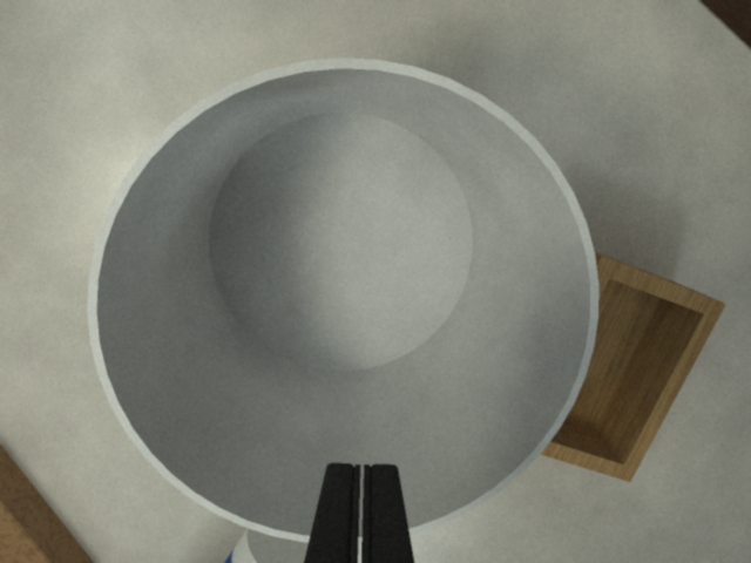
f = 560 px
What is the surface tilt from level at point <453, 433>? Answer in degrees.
87°
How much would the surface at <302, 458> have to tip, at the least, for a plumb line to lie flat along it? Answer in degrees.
3°
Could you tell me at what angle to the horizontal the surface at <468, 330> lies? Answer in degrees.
86°
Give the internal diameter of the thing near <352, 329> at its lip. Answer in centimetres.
14.6 cm
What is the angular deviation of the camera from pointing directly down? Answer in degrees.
15°
